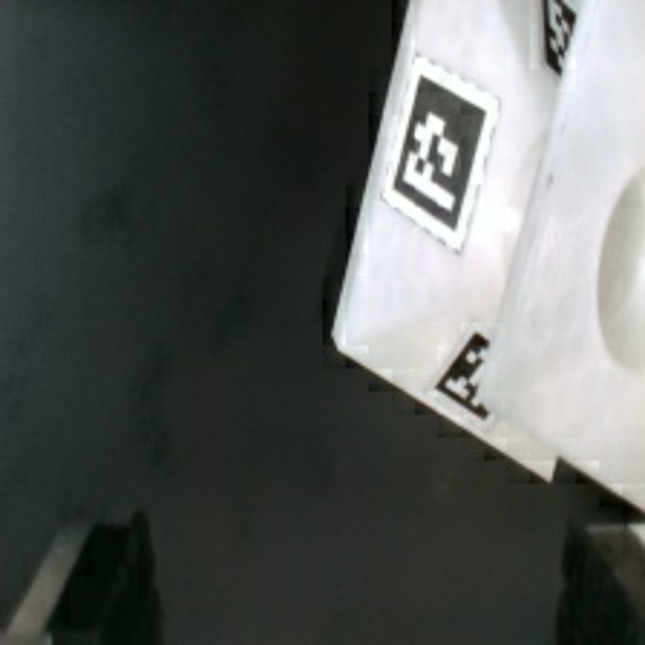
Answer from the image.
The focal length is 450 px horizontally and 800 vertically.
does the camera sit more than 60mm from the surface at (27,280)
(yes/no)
Yes
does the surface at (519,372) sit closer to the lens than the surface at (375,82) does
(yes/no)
Yes
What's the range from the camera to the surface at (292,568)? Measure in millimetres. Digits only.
160
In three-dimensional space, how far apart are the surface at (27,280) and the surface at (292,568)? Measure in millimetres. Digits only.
96
